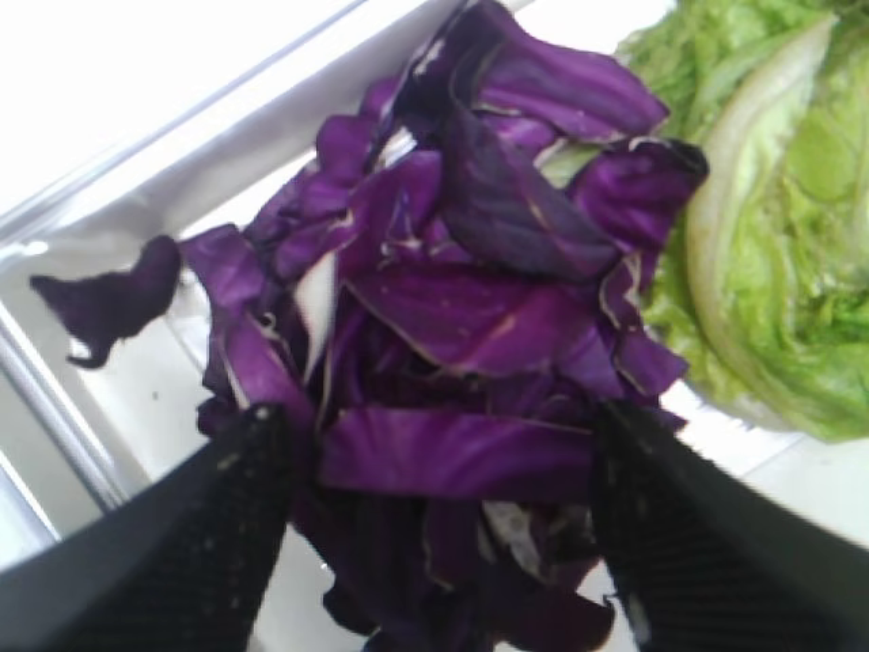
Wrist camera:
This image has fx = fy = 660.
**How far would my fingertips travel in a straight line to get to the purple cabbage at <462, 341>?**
20 millimeters.

